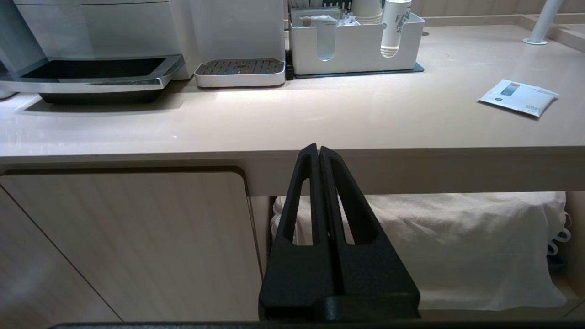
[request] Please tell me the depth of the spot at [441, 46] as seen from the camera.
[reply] 80.9 centimetres.
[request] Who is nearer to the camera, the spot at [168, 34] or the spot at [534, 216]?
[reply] The spot at [168, 34].
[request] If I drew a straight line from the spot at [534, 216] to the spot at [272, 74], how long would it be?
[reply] 70.7 centimetres.
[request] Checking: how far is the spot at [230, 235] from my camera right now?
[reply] 56.4 centimetres.
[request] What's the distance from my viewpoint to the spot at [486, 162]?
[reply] 45.8 centimetres.
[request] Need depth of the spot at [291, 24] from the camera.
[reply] 61.0 centimetres.
